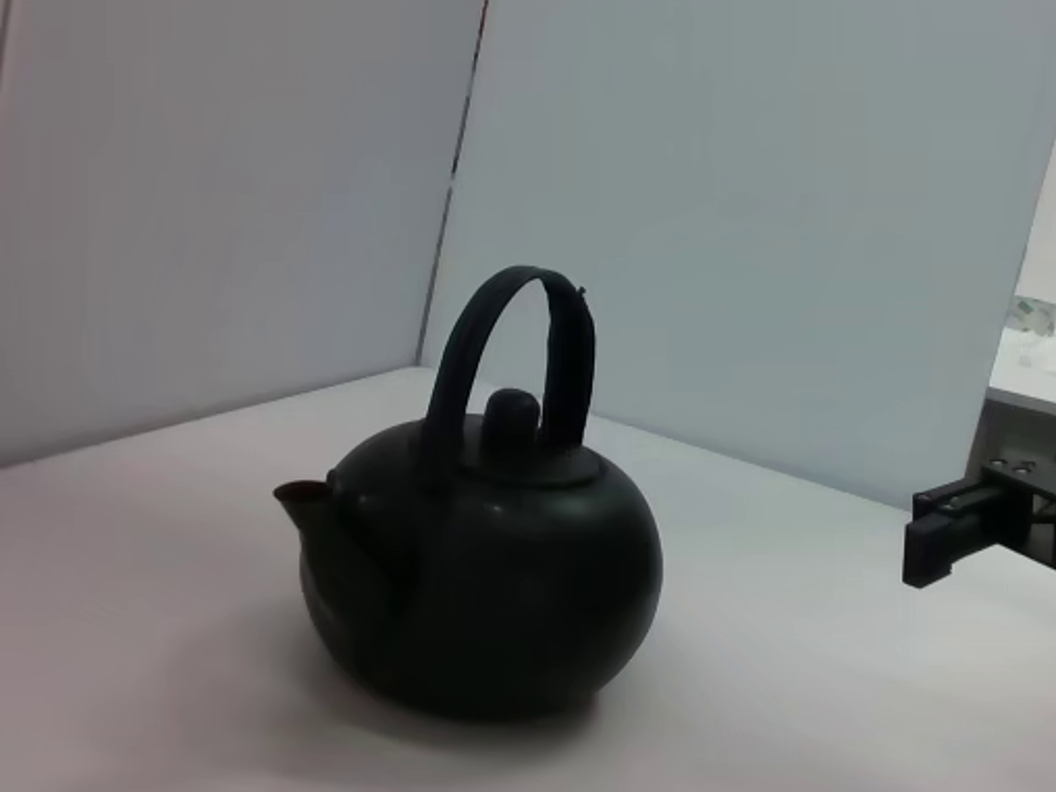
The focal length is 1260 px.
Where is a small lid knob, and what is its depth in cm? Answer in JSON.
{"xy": [510, 423], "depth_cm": 45.7}
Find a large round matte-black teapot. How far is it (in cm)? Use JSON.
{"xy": [483, 553], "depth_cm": 41.8}
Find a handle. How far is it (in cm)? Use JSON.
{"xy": [570, 354], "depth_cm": 49.2}
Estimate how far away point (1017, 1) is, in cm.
77.7
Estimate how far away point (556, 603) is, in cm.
42.5
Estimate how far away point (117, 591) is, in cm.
48.8
